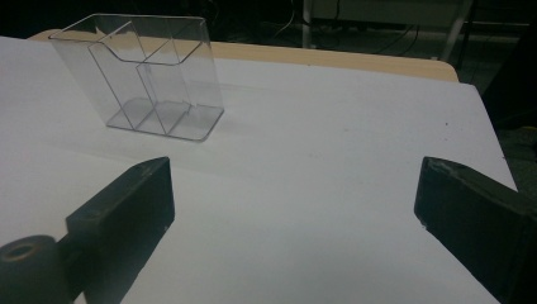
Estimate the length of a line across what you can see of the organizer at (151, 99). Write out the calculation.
Physical size ≈ 13.4 cm
Edges: (72, 74), (216, 79)
Size in the image = sqrt((216 - 72)^2 + (79 - 74)^2) = 144 px
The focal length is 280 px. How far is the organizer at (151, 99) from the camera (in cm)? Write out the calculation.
Depth = focal length * physical size / size in the image = 280 * 13.4 / 144 = 26.1 cm
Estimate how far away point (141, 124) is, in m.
0.286
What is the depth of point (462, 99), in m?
0.304
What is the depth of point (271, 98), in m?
0.327
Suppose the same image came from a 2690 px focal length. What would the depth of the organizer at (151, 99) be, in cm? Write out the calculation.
Depth = focal length * physical size / size in the image = 2690 * 13.4 / 144 = 250.3 cm
